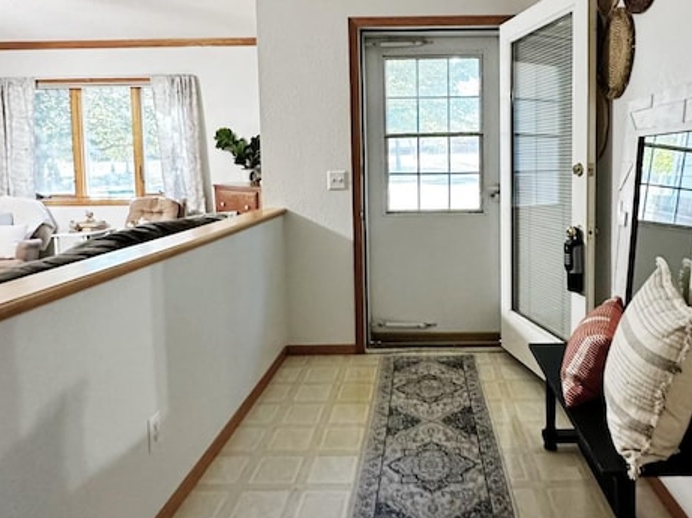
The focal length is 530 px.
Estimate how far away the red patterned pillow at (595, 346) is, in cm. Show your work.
Edges: (602, 302), (574, 408)
Real size ≈ 36.1 cm
Size in the image = √((602 - 574)² + (408 - 302)²) = 110 px
Depth = focal length × real size / size in the image = 530 × 36.1 / 110 = 173.9 cm
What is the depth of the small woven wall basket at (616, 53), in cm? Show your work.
Edges: (616, 6), (616, 99)
Real size ≈ 39.5 cm
Size in the image = 99 - 6 = 93 px
Depth = focal length × real size / size in the image = 530 × 39.5 / 93 = 225.1 cm
